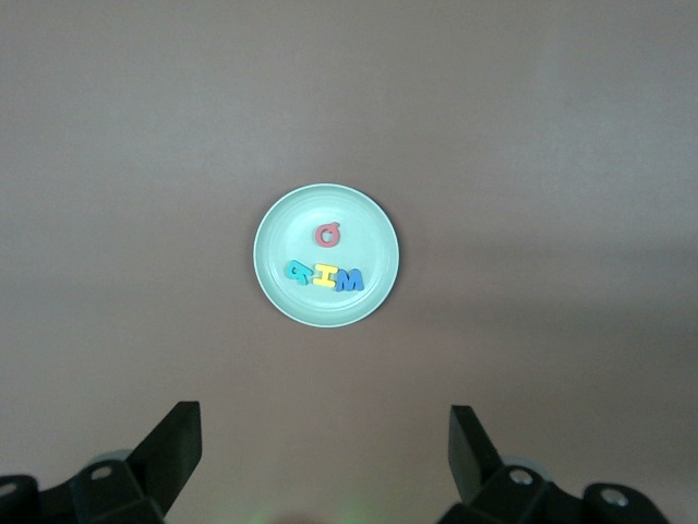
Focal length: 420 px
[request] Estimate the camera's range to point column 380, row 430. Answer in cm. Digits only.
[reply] 65
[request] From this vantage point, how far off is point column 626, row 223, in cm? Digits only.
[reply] 59
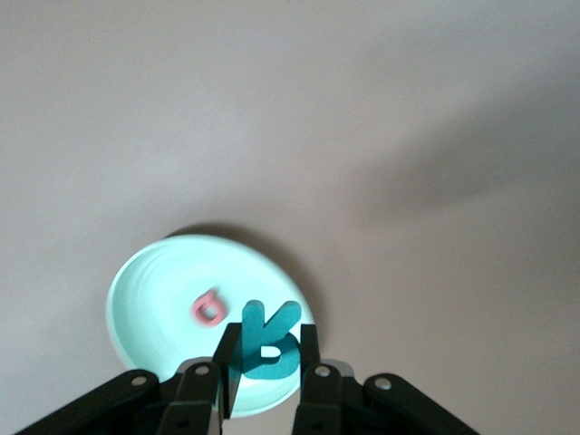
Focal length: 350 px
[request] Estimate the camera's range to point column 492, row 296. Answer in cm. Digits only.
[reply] 30
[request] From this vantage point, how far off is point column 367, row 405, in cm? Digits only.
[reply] 11
